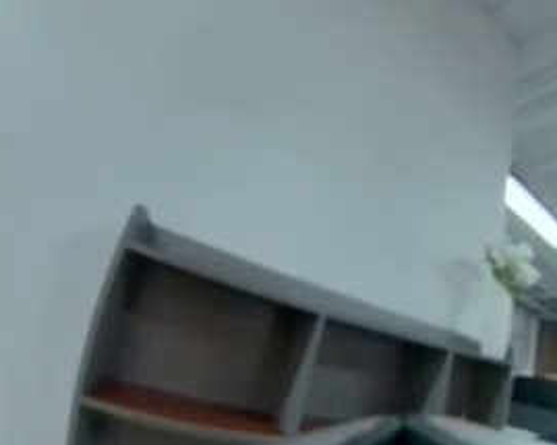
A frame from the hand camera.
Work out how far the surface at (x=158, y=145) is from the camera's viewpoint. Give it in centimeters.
Depth: 61.0 centimeters.

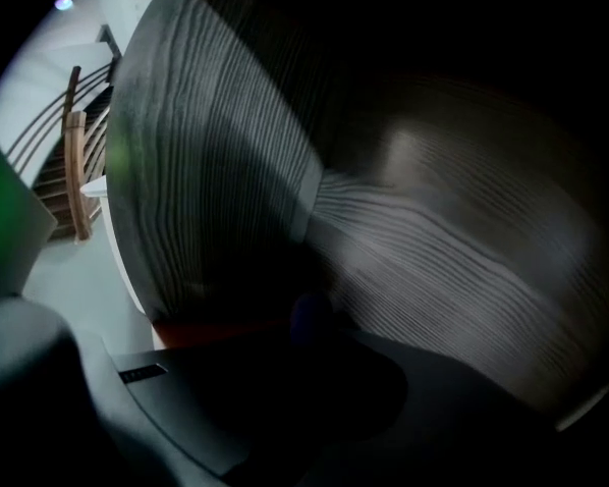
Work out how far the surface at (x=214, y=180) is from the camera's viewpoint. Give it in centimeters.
Depth: 7.1 centimeters.

